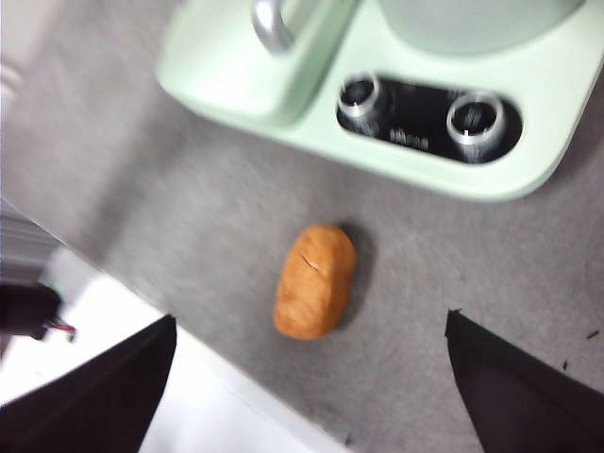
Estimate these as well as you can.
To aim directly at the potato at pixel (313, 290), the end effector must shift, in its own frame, down.
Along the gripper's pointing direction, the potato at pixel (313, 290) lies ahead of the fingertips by 7 inches.
